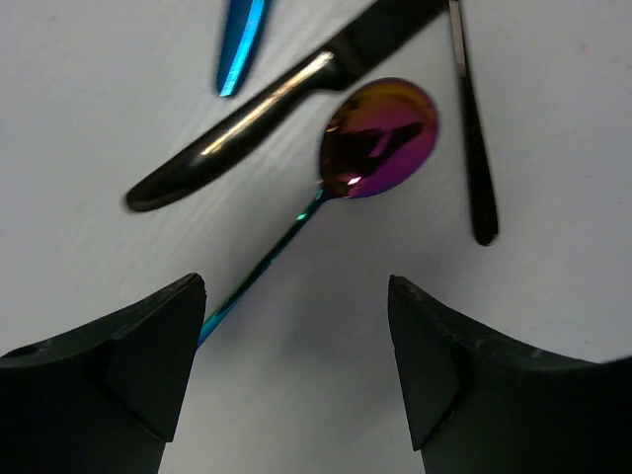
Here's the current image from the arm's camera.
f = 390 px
What's the distance between the gripper's fingertips and the iridescent spoon located at column 379, row 137 in m?
Answer: 0.064 metres
Is the gripper currently to the right of the dark knife located at column 262, row 117, so that it must move left? (Y/N)
Answer: Y
Approach-axis distance from fingertips to the dark knife located at column 262, row 117, please. (Unit: m)
Answer: 0.059 metres
quick check: the dark handle located at column 472, row 128 left or right of the tool tip
Answer: right
If I'm looking through this camera, how far away is the dark handle located at column 472, row 128 in m?
Answer: 0.159 metres
